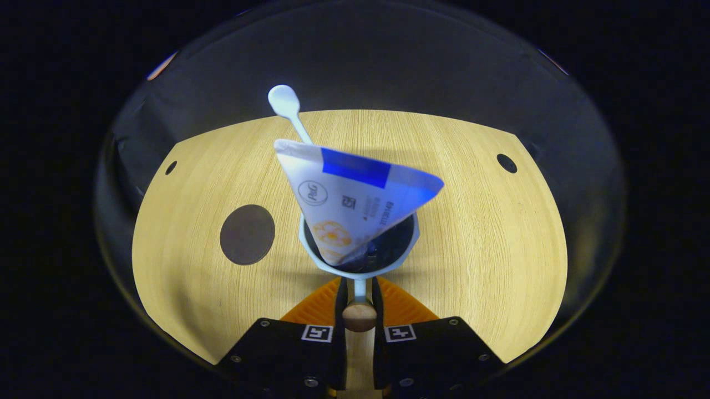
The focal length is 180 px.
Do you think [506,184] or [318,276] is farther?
[506,184]

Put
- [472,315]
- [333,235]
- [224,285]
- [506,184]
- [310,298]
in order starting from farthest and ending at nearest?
[506,184], [224,285], [472,315], [310,298], [333,235]

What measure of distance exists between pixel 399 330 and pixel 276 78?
16.25 inches

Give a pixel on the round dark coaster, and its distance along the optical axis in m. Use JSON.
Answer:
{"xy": [247, 234], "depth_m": 0.216}

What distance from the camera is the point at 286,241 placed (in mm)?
212

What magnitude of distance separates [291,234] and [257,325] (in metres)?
0.161

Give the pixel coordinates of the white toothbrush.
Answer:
(288, 108)

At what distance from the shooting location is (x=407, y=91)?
265 mm

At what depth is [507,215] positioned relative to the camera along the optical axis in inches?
8.50

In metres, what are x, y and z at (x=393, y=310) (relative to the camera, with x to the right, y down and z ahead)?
(0.023, 0.073, 0.089)

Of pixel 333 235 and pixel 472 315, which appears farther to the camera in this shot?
pixel 472 315

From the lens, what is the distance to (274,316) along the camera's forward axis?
16.3 cm

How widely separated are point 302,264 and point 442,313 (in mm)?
186

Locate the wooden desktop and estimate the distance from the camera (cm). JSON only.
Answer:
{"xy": [477, 233], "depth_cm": 20.6}

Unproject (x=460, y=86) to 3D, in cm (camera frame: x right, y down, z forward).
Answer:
(19.5, -25.2, 21.9)

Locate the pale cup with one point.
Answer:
(359, 260)

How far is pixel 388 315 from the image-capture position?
8.4 cm

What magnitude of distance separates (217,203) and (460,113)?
523 millimetres

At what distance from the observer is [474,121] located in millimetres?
309

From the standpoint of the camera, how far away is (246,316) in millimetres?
157

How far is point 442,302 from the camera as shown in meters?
0.167
